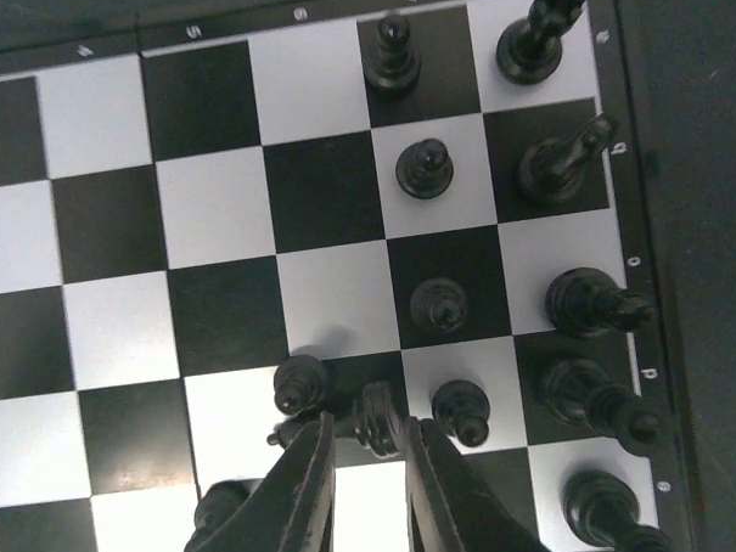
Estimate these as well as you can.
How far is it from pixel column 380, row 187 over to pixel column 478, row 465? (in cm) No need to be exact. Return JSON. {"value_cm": 8}
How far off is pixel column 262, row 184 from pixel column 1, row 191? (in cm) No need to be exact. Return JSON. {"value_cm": 8}
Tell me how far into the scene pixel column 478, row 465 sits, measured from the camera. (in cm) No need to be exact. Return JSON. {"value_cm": 13}
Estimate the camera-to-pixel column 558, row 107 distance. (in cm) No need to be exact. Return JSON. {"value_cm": 13}
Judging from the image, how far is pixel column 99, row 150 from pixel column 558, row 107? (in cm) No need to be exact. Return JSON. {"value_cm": 13}
